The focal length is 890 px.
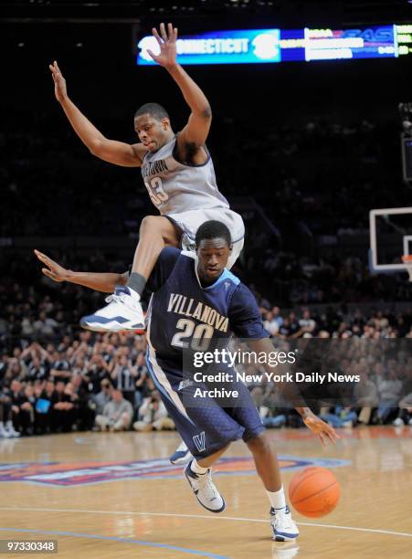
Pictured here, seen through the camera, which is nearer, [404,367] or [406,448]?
[406,448]

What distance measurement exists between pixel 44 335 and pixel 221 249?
15.5 meters

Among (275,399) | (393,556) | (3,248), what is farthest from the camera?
(3,248)

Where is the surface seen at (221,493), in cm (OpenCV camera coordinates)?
(16, 227, 945)

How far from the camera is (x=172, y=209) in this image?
6.96 metres

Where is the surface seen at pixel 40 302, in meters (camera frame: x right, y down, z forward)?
(-4.34, 0.61, 23.44)

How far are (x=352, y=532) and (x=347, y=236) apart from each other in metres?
20.6

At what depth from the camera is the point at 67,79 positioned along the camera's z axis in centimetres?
2831

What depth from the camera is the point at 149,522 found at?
7.72 m

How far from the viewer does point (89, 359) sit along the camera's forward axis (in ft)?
64.2

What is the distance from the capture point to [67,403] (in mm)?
18688

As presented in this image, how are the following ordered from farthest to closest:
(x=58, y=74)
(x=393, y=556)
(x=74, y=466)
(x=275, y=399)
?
(x=275, y=399) → (x=74, y=466) → (x=58, y=74) → (x=393, y=556)

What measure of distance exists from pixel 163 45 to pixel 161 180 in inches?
42.7

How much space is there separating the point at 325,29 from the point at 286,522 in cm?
1440

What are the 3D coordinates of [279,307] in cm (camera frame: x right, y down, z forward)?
(206, 78, 2509)

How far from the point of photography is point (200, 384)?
21.9ft

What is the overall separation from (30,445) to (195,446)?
1005 cm

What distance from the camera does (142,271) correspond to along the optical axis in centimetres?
636

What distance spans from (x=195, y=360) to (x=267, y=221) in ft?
69.8

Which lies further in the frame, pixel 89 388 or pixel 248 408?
pixel 89 388

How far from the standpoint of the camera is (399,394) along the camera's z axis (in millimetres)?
17453

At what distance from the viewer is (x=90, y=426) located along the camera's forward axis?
19.2 m
